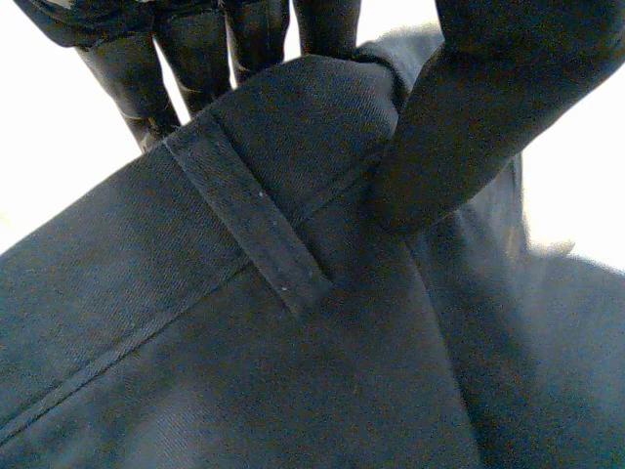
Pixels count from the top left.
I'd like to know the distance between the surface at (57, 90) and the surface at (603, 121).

about 71.3 cm

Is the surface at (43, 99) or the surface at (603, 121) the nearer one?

the surface at (43, 99)

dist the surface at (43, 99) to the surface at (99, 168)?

about 10.1 cm

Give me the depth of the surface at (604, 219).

about 53.6 cm

